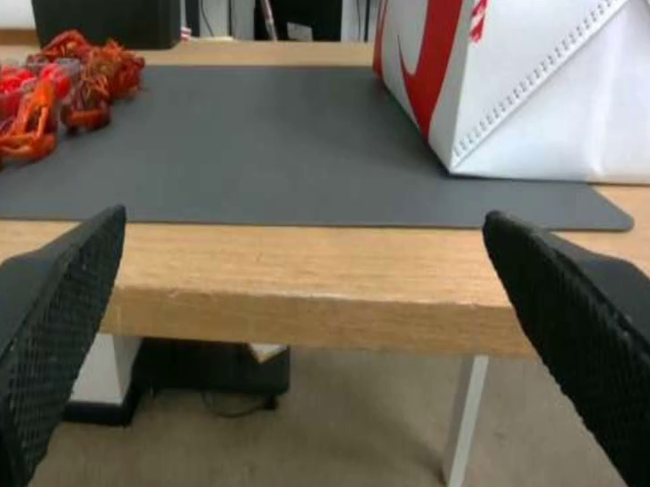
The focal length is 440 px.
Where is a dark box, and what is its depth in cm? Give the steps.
Location: (140, 17)
Endpoints: (34, 17), (179, 17)
Span in the image = 179 - 34 = 145 px
True span: about 23.8 cm
Distance from the camera = focal length * true span / span in the image = 440 * 23.8 / 145 = 72.2 cm
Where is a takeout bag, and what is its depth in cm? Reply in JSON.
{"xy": [534, 39], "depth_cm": 26.2}
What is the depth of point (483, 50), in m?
0.266
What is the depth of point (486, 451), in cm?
108.5
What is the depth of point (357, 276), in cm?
20.4
